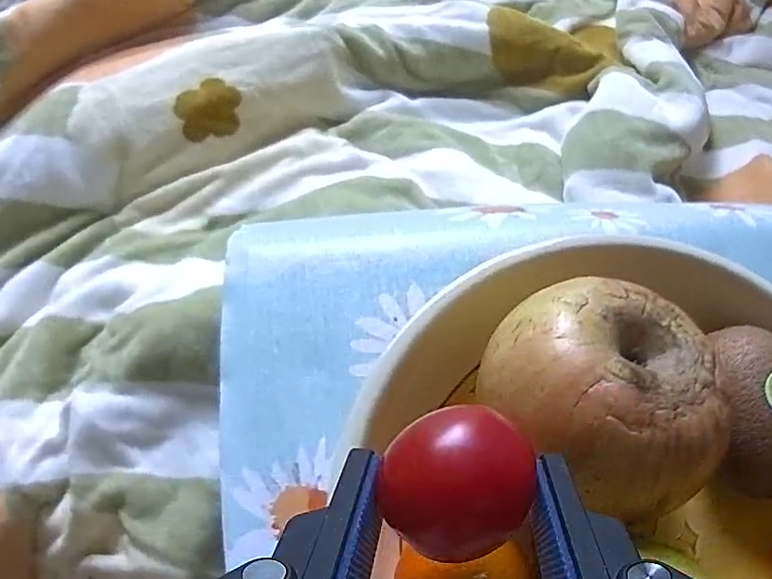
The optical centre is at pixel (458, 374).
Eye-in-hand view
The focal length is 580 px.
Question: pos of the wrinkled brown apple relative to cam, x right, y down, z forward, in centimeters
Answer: (3.3, 1.1, 13.2)

